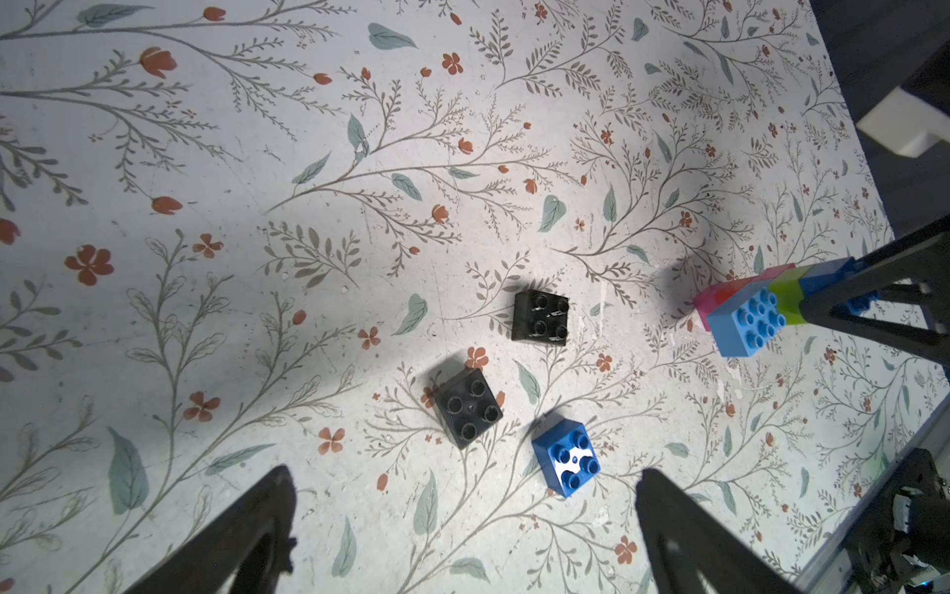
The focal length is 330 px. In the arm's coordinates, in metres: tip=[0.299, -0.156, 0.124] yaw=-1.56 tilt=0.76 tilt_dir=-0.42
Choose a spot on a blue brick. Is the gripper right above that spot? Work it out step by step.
Blue brick: pixel (565, 454)
Going straight down, the gripper lands at: (408, 429)
Offset right in the image: about 0.094 m
Offset up in the image: about -0.017 m
Image right, in the arm's axes = (cos(yaw), sin(yaw)) = (cos(-1.56), sin(-1.56)) = (0.011, -1.000)
Image up, in the arm's axes = (-sin(yaw), cos(yaw)) = (1.000, 0.011)
Move = offset right * image right + offset up * image up = 0.094 * (0.011, -1.000) + (-0.017) * (1.000, 0.011) = (-0.016, -0.094) m
Target = tip + move = (0.299, -0.156) + (-0.016, -0.094) = (0.283, -0.250) m
Distance to move = sqrt((-0.016)^2 + (-0.094)^2) = 0.095 m
Lined up (within 0.02 m)? 0.095 >= 0.02, so no
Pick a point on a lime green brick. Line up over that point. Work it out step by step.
Lime green brick: pixel (786, 287)
Going straight down, the gripper lands at: (408, 429)
Offset right in the image: about 0.255 m
Offset up in the image: about 0.084 m
Image right, in the arm's axes = (cos(yaw), sin(yaw)) = (cos(-1.56), sin(-1.56)) = (0.011, -1.000)
Image up, in the arm's axes = (-sin(yaw), cos(yaw)) = (1.000, 0.011)
Move = offset right * image right + offset up * image up = 0.255 * (0.011, -1.000) + 0.084 * (1.000, 0.011) = (0.087, -0.254) m
Target = tip + move = (0.299, -0.156) + (0.087, -0.254) = (0.386, -0.410) m
Distance to move = sqrt(0.087^2 + (-0.254)^2) = 0.268 m
Already lined up (within 0.02 m)? 0.268 >= 0.02, so no
